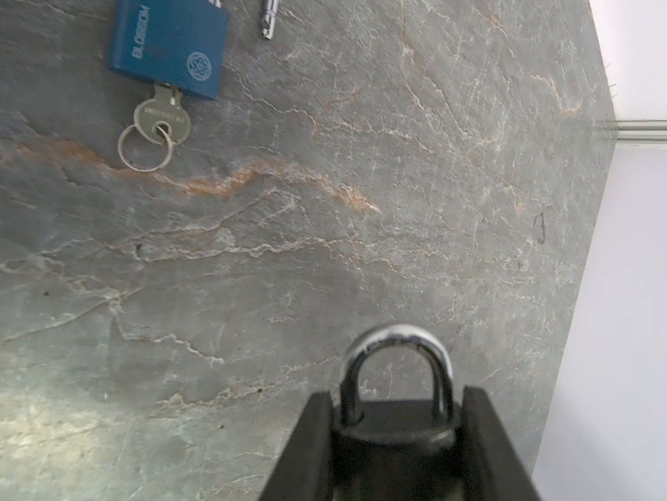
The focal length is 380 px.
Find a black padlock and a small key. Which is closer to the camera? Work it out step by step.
Black padlock: pixel (399, 493), depth: about 8.3 cm
Small key: pixel (160, 110), depth: about 14.7 cm
Depths: 8.3 < 14.7
Answer: black padlock
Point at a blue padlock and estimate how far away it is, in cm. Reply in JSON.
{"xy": [167, 44], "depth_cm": 14.0}
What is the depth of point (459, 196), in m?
0.32
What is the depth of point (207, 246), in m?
0.17
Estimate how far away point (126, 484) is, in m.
0.16
